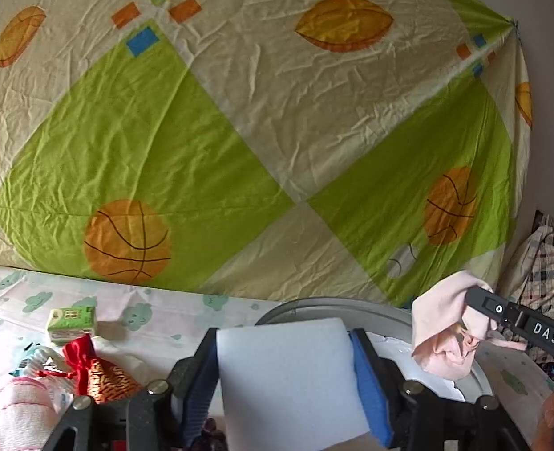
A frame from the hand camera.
the dark purple cloth near <204, 447> compared to the pink cloth near <445, 331>, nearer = dark purple cloth
the point at <237, 417> compared to the point at <285, 143>, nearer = point at <237, 417>
the red drawstring pouch near <93, 369> compared to the round metal tin near <400, 315>, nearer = red drawstring pouch
the cloud-print tablecloth near <160, 313> compared to the white foam sponge near <289, 389>, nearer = white foam sponge
the small green tissue pack near <71, 324> compared to the point at <78, 283>, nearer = small green tissue pack near <71, 324>
the point at <280, 207> compared to the point at <232, 392>, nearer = point at <232, 392>
measured depth of the point at <431, 70> (centimeters) = 36
the point at <412, 50> observed depth (centimeters) = 34
